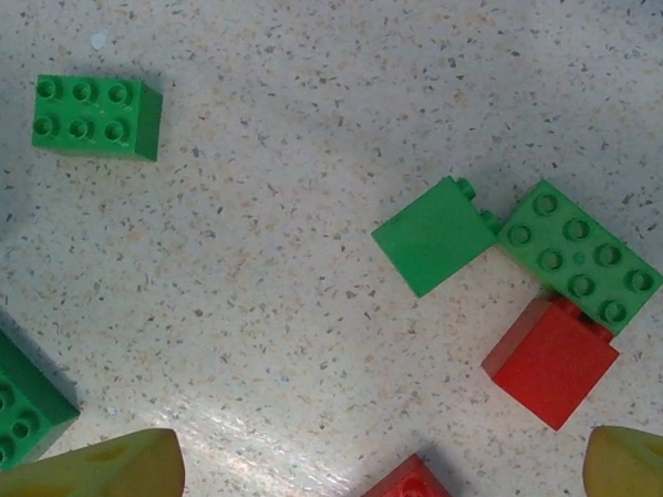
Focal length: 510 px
Would it be wrong to say the green lego seen at <14, 412> is in the right half of the picture? Answer: Yes
Would cropping away the right half of the photo leave the green lego seen at <14, 412> in it? Answer: Yes
